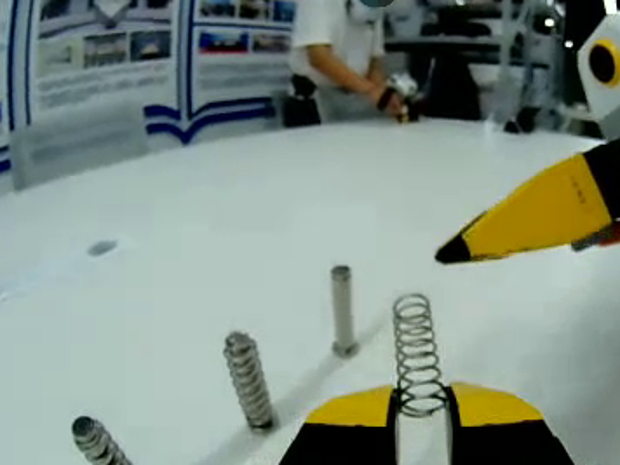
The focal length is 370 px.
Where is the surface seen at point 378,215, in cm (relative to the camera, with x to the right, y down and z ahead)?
(8.4, -2.1, 44.7)

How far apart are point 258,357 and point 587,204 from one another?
148 mm

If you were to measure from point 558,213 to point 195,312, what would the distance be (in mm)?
252

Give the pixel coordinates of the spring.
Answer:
[417,347]

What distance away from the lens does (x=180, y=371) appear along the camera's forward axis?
214mm

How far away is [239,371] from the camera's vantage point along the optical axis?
155 millimetres

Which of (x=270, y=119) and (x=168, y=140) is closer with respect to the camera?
(x=168, y=140)

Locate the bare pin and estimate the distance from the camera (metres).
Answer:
(343, 310), 0.210 metres

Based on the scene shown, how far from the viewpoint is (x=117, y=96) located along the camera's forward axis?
180.1 centimetres

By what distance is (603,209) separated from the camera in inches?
3.73

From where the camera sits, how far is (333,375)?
0.21 metres

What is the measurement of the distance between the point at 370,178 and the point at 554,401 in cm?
50.1

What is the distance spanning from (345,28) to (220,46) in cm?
117.9

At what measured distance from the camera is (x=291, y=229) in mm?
421

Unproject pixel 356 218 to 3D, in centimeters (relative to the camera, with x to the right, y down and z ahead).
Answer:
(5.5, -1.7, 44.1)

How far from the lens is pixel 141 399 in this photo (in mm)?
190

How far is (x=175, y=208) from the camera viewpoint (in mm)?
513

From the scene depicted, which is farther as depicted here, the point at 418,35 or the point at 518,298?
the point at 418,35

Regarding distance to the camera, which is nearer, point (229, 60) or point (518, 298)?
point (518, 298)
